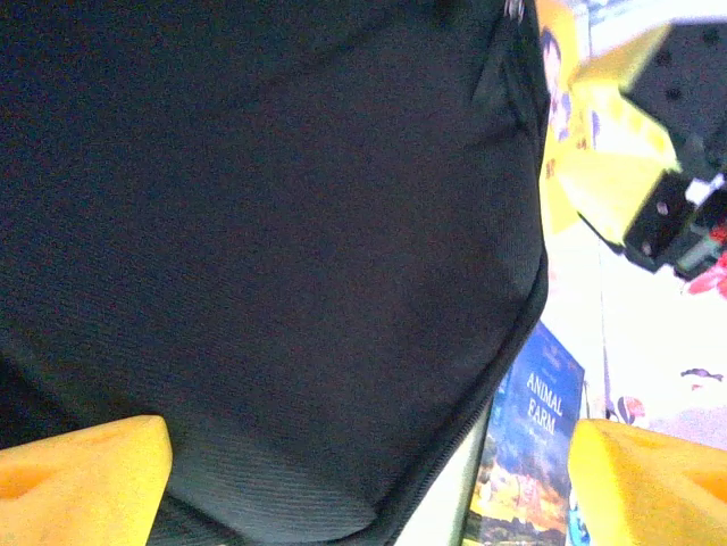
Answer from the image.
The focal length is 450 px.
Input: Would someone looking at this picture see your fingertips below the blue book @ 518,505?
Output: No.
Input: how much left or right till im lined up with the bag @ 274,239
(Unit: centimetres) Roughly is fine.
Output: Left 3 cm.
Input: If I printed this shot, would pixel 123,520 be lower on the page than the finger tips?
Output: Yes.
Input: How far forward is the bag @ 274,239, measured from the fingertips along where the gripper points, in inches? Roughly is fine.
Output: Approximately 2 in.
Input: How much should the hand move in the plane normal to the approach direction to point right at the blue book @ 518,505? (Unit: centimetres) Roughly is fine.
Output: Right 11 cm, down 23 cm.
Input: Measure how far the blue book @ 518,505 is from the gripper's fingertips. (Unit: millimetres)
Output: Approximately 287 mm.
